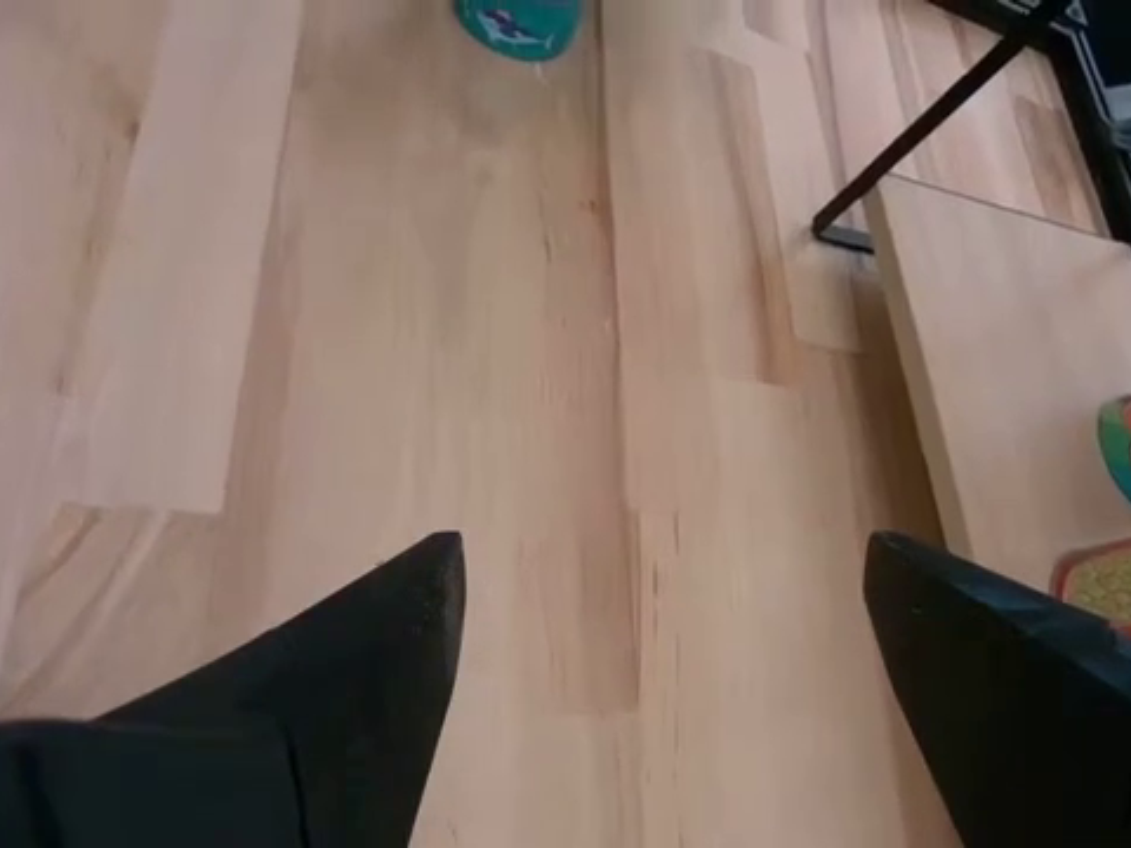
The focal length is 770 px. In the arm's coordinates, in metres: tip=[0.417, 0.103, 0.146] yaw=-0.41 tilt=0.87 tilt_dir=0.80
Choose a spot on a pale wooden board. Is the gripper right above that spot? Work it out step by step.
Pale wooden board: pixel (156, 378)
Where the gripper would land: (442, 686)
Error right in the image ≈ -0.101 m
Error up in the image ≈ 0.088 m
Image right, in the arm's axes = (cos(yaw), sin(yaw)) = (cos(-0.41), sin(-0.41)) = (0.917, -0.399)
Image up, in the arm's axes = (-sin(yaw), cos(yaw)) = (0.399, 0.917)
Move = error right × image right + error up × image up = -0.101 × (0.917, -0.399) + 0.088 × (0.399, 0.917) = (-0.058, 0.121) m
Target = tip + move = (0.417, 0.103) + (-0.058, 0.121) = (0.359, 0.224) m
Distance to move = √((-0.058)² + 0.121²) = 0.134 m
Lined up (within 0.02 m)? 0.134 ≥ 0.02, so no
